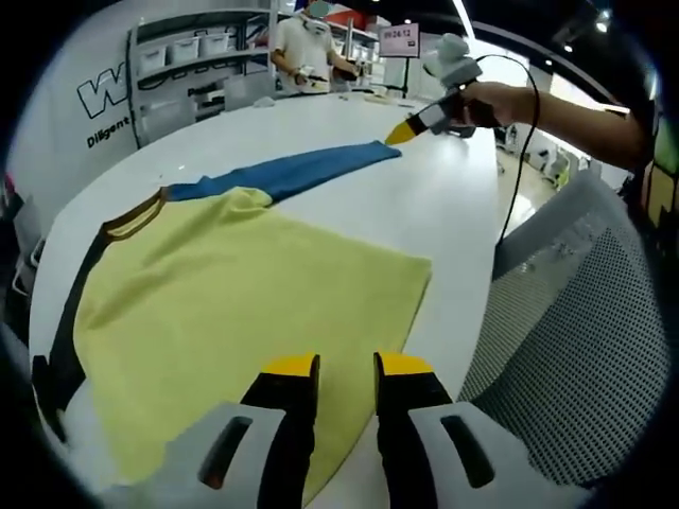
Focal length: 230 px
The white table at pixel (445, 202) sits deeper in the scene than the yellow garment at pixel (244, 286), by thirteen centimetres.
The point at (262, 358) sits fourteen centimetres from the camera.
Relative to the camera, the point at (345, 414) sits at a depth of twelve centimetres.
